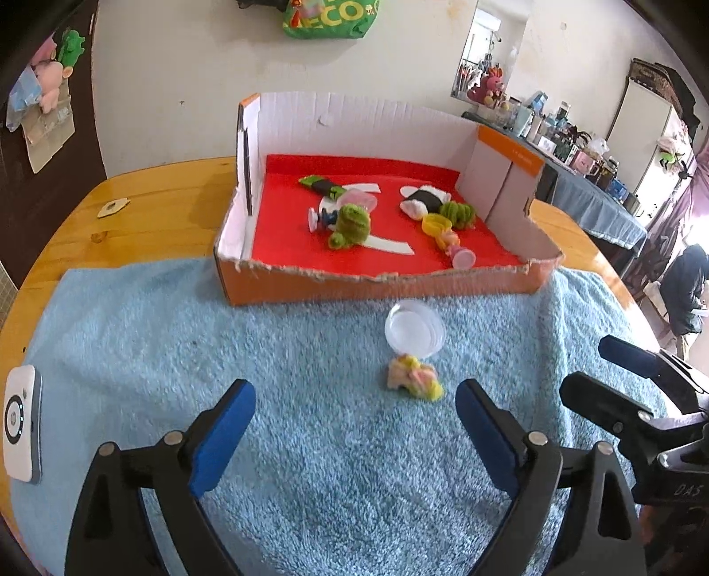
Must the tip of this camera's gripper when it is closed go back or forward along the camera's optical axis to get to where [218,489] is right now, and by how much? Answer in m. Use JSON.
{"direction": "back", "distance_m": 0.029}

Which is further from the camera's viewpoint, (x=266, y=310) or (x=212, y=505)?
(x=266, y=310)

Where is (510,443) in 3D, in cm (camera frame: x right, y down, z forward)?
(4.7, 4.1, 6.5)

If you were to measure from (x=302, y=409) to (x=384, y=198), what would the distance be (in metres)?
0.245

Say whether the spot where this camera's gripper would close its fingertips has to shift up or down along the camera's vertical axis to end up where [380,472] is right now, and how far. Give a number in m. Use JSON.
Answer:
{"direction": "down", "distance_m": 0.051}

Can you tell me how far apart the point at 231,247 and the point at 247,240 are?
5.3 cm

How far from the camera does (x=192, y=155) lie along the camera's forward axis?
0.969 meters

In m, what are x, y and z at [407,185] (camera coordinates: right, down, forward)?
(0.067, -0.157, 0.321)

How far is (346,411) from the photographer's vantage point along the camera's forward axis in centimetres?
14.2

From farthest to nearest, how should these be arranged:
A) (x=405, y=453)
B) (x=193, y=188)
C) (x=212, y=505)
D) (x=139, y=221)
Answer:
(x=193, y=188), (x=139, y=221), (x=405, y=453), (x=212, y=505)

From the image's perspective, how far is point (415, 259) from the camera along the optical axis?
224mm

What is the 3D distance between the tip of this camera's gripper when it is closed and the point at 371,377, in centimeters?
2.9

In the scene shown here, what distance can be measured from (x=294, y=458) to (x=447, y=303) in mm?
153

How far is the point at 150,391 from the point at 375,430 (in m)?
0.135

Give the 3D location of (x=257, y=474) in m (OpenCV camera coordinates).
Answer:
(-0.049, 0.084, 0.112)

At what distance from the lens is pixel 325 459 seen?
123 millimetres

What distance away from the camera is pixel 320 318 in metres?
0.177

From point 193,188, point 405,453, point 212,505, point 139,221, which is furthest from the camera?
point 193,188

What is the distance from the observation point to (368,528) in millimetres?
102

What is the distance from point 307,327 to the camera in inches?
6.75

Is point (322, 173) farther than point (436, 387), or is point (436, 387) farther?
point (322, 173)

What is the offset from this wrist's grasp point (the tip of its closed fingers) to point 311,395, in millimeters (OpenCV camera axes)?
(-24, 14, 14)

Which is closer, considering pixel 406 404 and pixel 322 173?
pixel 406 404

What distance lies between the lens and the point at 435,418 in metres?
0.146

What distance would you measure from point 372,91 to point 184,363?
125.3cm

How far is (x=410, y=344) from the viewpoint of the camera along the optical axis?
0.556 feet

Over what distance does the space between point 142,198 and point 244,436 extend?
0.335 m
